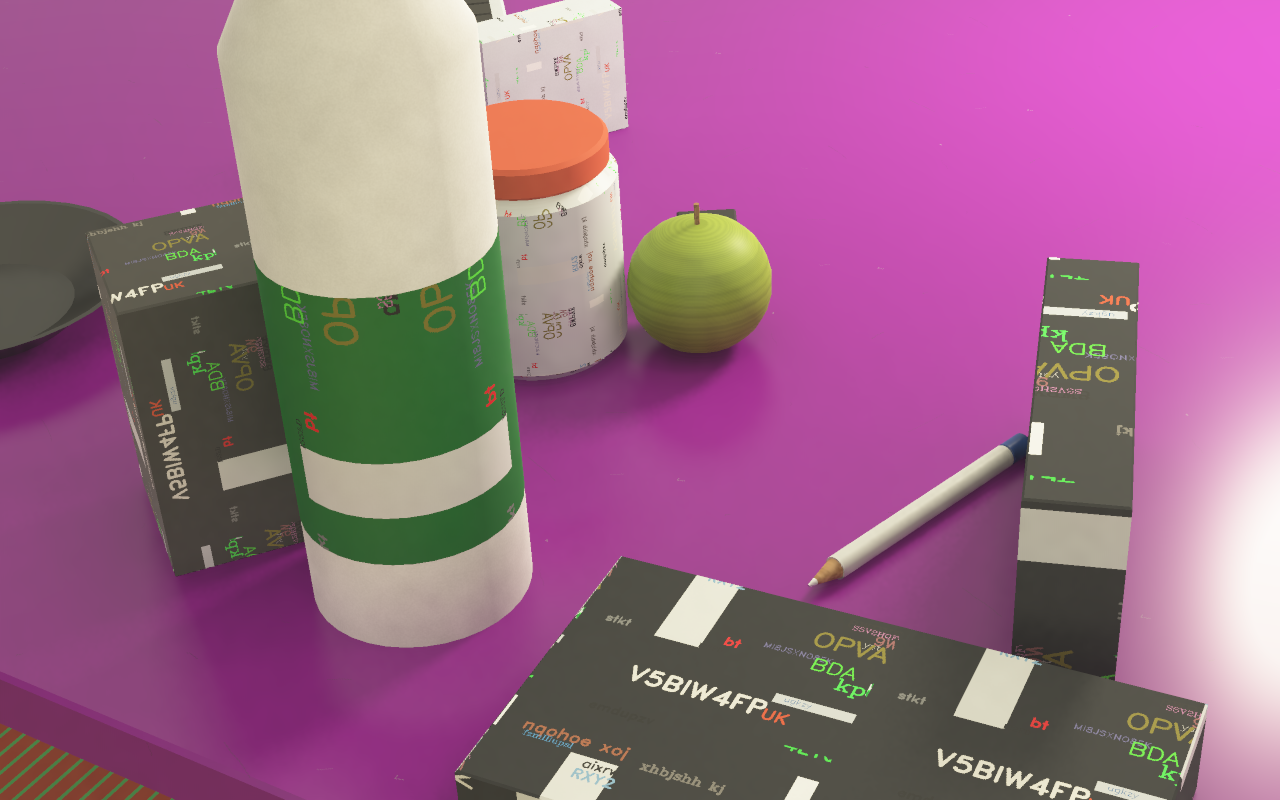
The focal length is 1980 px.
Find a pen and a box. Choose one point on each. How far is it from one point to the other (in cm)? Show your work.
Pen: at (922, 510), depth ≈ 80.4 cm
Box: at (198, 382), depth ≈ 76.6 cm
Offset in the image plane ≈ 29.0 cm
Depth offset = 80.4 - 76.6 = 3.8 cm
Total distance = √(offset in the image plane² + depth offset²) = √(29.0² + 3.8²) = 29.2 cm
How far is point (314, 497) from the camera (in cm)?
73.8
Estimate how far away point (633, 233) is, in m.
1.033
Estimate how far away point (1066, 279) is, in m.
0.798
